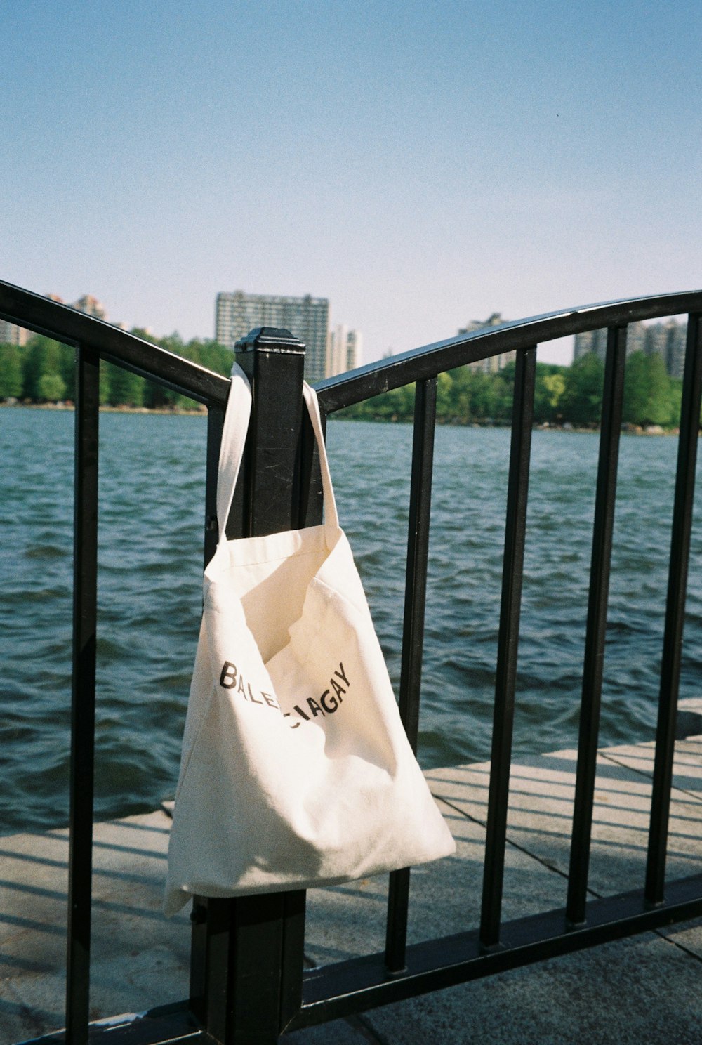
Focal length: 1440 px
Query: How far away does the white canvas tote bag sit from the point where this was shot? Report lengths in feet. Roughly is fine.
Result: 6
